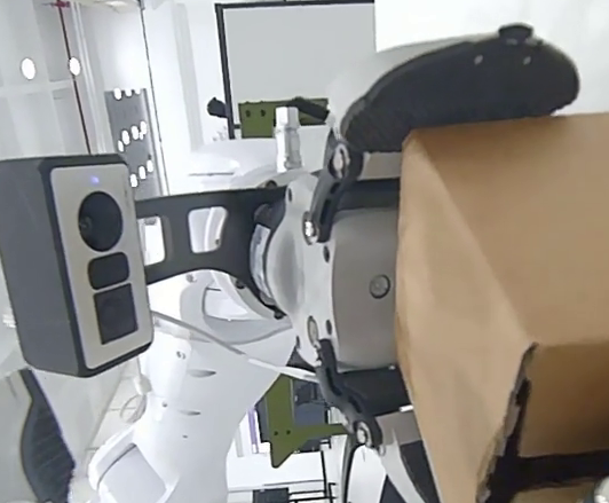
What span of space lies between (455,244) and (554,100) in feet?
0.18

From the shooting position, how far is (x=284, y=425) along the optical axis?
1.03m

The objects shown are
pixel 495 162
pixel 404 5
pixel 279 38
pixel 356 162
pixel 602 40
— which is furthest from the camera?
pixel 279 38

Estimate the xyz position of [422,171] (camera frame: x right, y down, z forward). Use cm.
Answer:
(2.8, -1.9, 13.0)

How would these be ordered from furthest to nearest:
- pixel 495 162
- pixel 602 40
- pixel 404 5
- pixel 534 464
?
pixel 404 5
pixel 602 40
pixel 495 162
pixel 534 464

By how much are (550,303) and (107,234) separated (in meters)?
0.15

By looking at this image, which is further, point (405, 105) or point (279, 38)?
point (279, 38)

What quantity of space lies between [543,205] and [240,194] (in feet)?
0.49

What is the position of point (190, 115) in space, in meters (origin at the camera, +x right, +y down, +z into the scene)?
(-1.219, -1.457, 6.212)

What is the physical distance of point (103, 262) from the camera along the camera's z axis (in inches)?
7.41

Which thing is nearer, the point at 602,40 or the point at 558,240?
the point at 558,240

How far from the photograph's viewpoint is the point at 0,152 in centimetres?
565.7

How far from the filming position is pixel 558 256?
0.310ft

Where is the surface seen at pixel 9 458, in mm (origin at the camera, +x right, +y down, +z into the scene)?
(-52, 36, 93)

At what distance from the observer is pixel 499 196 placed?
0.366ft

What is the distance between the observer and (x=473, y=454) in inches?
4.00

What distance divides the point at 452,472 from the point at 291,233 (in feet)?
0.41

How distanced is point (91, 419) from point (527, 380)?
22.751 ft

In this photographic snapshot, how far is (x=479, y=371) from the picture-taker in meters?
0.10

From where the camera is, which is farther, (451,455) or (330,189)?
(330,189)

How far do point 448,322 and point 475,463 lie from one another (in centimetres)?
3.0

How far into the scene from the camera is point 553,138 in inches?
5.09

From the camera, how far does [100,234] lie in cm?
19.0
